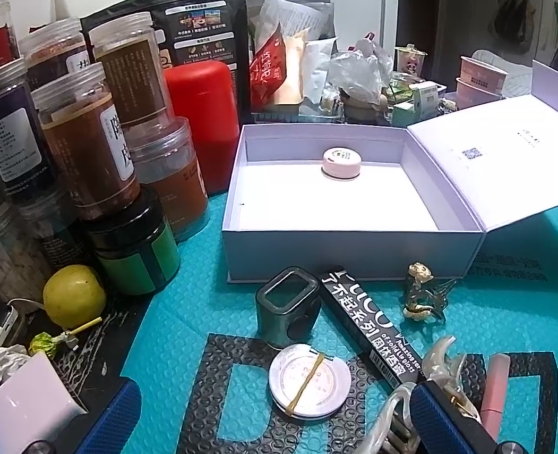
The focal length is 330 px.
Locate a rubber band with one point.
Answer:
(305, 384)

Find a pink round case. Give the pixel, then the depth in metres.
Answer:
(341, 161), 0.400 metres

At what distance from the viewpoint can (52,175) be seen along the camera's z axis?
224 mm

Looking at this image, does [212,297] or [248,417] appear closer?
[248,417]

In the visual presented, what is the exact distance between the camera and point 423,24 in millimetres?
2938

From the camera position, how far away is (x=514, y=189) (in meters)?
0.255

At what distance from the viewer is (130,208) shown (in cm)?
24.5

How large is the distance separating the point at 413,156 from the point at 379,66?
0.828ft

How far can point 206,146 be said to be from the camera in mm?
355

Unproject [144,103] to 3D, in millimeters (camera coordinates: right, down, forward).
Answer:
(-119, -117, 265)

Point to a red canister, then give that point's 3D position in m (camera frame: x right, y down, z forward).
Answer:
[202, 117], at (-0.081, -0.121, 0.336)

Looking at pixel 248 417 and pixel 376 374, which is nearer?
pixel 248 417

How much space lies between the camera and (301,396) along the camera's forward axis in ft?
0.609

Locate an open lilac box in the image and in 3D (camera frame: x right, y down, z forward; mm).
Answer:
(348,255), at (56, 23, 260)

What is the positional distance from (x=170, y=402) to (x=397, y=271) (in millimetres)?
213

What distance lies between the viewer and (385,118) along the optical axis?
0.594 metres

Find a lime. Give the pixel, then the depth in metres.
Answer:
[75, 295], 0.224 metres

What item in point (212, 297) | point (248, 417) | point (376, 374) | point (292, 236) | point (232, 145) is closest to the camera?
point (248, 417)

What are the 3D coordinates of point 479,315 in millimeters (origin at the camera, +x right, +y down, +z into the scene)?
(180, 71, 243)

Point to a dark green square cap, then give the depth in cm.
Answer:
(287, 304), 20.7 cm

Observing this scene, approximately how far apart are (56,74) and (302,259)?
262 mm

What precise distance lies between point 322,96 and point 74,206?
0.403 metres

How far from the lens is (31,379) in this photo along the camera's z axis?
0.565ft
